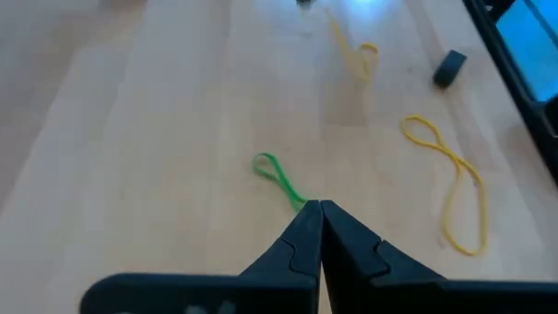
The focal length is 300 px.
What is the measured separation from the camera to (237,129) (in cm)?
26.7

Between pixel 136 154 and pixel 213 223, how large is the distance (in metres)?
0.086

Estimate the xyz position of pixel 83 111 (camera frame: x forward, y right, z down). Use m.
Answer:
(0.255, -0.166, -0.039)

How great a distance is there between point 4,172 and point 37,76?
96 mm

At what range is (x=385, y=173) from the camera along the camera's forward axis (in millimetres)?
265

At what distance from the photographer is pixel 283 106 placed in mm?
288

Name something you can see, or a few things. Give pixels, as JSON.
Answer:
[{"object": "green band", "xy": [279, 178]}]

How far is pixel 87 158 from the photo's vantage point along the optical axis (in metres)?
0.234

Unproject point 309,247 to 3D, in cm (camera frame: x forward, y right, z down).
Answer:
(6.9, 0.7, 2.1)

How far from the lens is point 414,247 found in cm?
23.3

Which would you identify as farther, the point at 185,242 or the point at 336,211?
the point at 185,242

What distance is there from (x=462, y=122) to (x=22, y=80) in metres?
0.422

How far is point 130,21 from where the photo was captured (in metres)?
0.319

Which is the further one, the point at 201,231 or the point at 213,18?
the point at 213,18

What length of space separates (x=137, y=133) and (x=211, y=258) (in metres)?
0.123

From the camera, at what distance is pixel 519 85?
348 millimetres

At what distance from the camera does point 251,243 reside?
21.8 cm

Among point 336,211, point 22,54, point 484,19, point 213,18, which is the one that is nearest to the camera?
point 336,211
